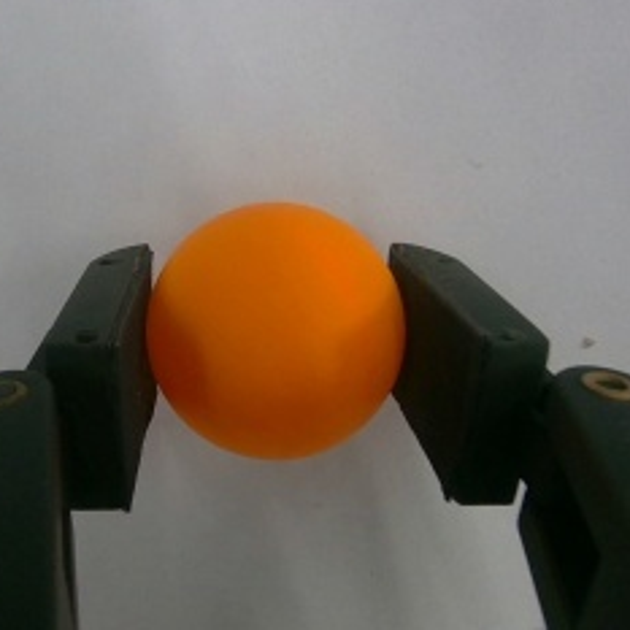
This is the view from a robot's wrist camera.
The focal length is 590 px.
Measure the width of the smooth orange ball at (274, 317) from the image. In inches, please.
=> Around 1.6 in.
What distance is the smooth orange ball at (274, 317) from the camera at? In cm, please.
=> Around 8.7 cm.
